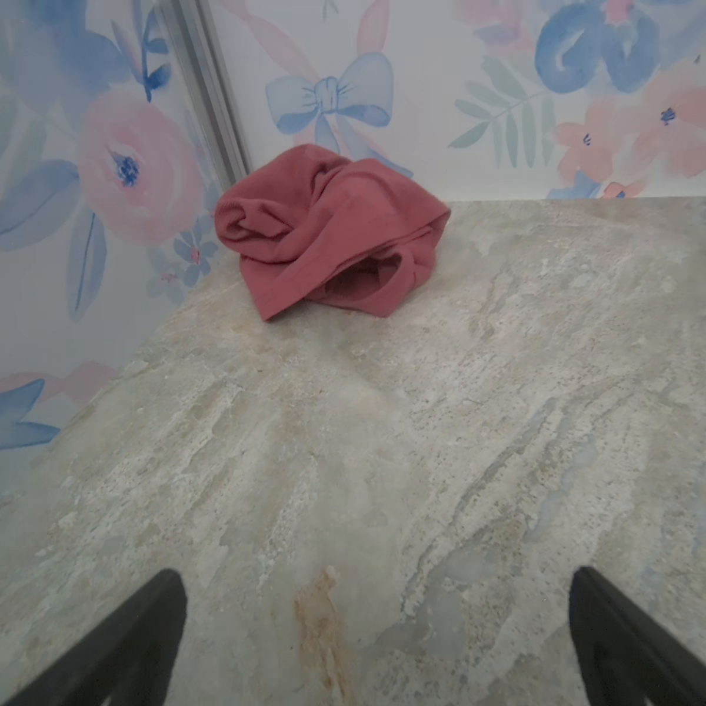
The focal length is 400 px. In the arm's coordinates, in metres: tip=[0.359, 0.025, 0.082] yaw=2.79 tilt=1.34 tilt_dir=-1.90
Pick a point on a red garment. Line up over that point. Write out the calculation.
Red garment: at (333, 229)
Where the gripper would land: (401, 681)
Gap right in the image ≈ -0.029 m
Gap up in the image ≈ 0.227 m
Image right, in the arm's axes = (cos(yaw), sin(yaw)) = (cos(2.79), sin(2.79)) = (-0.939, 0.344)
Image up, in the arm's axes = (-sin(yaw), cos(yaw)) = (-0.344, -0.939)
Move = gap right × image right + gap up × image up = -0.029 × (-0.939, 0.344) + 0.227 × (-0.344, -0.939) = (-0.051, -0.223) m
Goal = tip + move = (0.359, 0.025) + (-0.051, -0.223) = (0.308, -0.198) m
Distance to move = √((-0.051)² + (-0.223)²) = 0.229 m
Already lined up (within 0.02 m)? 0.229 ≥ 0.02, so no
